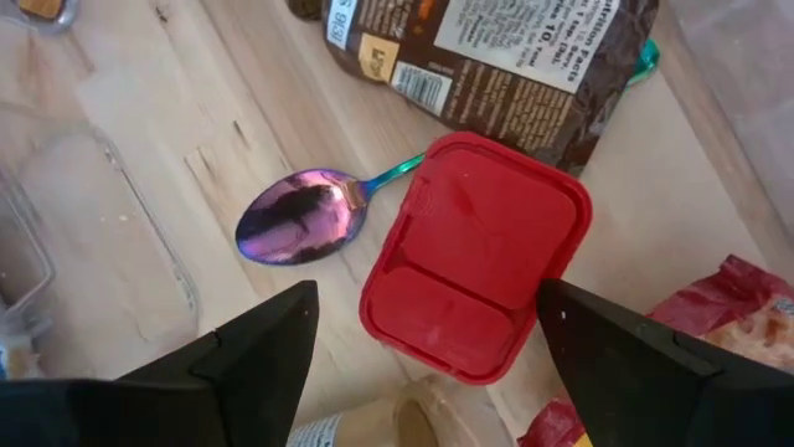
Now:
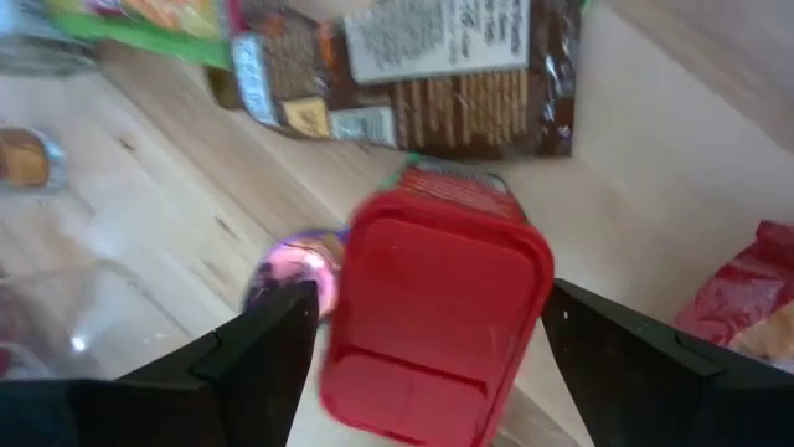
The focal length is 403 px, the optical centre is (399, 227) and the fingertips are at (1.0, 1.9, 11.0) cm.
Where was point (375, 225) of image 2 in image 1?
[451, 152]
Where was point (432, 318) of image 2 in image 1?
[482, 245]
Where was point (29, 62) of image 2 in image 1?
out of view
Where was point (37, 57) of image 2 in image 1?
out of view
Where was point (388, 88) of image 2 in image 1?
[458, 63]
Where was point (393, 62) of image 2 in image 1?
[472, 43]
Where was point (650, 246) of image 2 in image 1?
[624, 263]
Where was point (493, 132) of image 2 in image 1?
[525, 136]
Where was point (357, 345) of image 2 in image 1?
[409, 259]
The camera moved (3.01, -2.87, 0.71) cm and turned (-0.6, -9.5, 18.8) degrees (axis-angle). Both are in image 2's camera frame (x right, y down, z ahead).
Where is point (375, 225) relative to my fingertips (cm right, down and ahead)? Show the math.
In image 1: (451, 152)
Lens distortion: small
Without the rotation = (451, 152) rotated by (0.6, 9.5, -18.8) degrees = (491, 121)
Shift in x = 491 - 375 = 116 px
Pixels from centre = 491 - 399 = 92 px
Depth = (focal length · move right - pixels from centre · move ahead) / shift = (403 · 3.01 - 92 · 0.71) / 116 = (1213.03 - 65.32) / 116 = 1147.71 / 116 = 9.9 cm
Right of the camera = (x - centre x) · depth / focal length = (375 - 399) · 9.9 / 403 = -0.6 cm
Down from the camera = (y - centre y) · depth / focal length = (225 - 227) · 9.9 / 403 = 0.0 cm
From the fingertips = (right, down, depth) - fingertips = (-0.6, 0.0, 9.9) - (1.0, 1.9, 11.0) = (-1.6, -1.9, -1.1) cm
Would closing now pinch that exact spot? no
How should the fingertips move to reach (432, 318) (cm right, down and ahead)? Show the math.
In image 1: (482, 245)
Lens distortion: small
Without the rotation = (482, 245) rotated by (0.6, 9.5, -18.8) degrees = (554, 201)
Shift in x = 554 - 432 = 122 px
Pixels from centre = 554 - 399 = 155 px
Depth = (focal length · move right - pixels from centre · move ahead) / shift = (403 · 3.01 - 155 · 0.71) / 122 = (1213.03 - 110.05) / 122 = 1102.98 / 122 = 9.0 cm
Right of the camera = (x - centre x) · depth / focal length = (432 - 399) · 9.0 / 403 = 0.7 cm
Down from the camera = (y - centre y) · depth / focal length = (318 - 227) · 9.0 / 403 = 2.0 cm
From the fingertips = (right, down, depth) - fingertips = (0.7, 2.0, 9.0) - (1.0, 1.9, 11.0) = (-0.3, 0.1, -2.0) cm
Would closing now pinch that exact spot? yes
